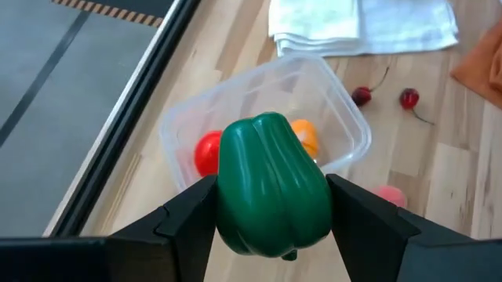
The glossy green toy bell pepper at (271, 186) width?
A: 0.041 m B: 0.086 m C: 0.019 m
A

Need depth of the glossy green toy bell pepper at (271, 186) from the camera.
A: 0.086 m B: 0.189 m
A

